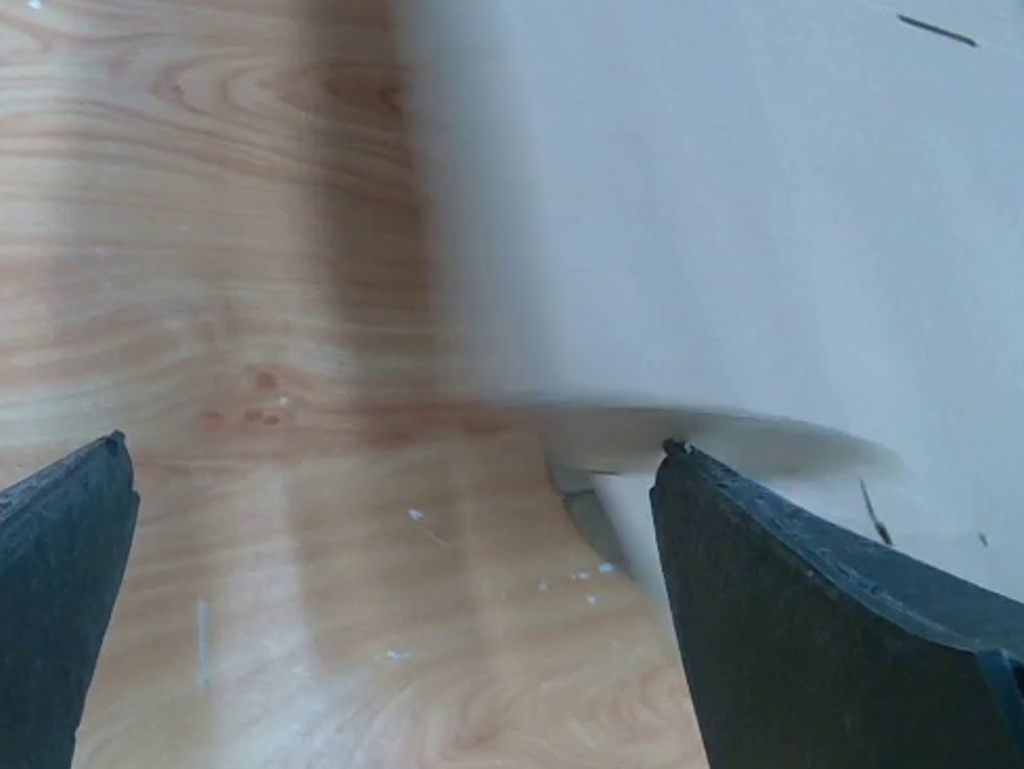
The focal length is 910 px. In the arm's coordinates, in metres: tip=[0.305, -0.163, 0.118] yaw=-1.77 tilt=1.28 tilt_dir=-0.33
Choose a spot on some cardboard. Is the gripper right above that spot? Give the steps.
Cardboard: at (844, 189)
Spot straight below the gripper: (229, 547)
Gap right in the picture ≈ 0.257 m
Gap up in the picture ≈ 0.170 m
Picture right, in the arm's axes = (cos(yaw), sin(yaw)) = (cos(-1.77), sin(-1.77)) = (-0.198, -0.980)
Picture up, in the arm's axes = (-sin(yaw), cos(yaw)) = (0.980, -0.198)
Move = gap right × picture right + gap up × picture up = 0.257 × (-0.198, -0.980) + 0.170 × (0.980, -0.198) = (0.116, -0.286) m
Goal = tip + move = (0.305, -0.163) + (0.116, -0.286) = (0.421, -0.449) m
Length of the move = √(0.116² + (-0.286)²) = 0.309 m
Lined up (within 0.02 m)? 0.309 ≥ 0.02, so no
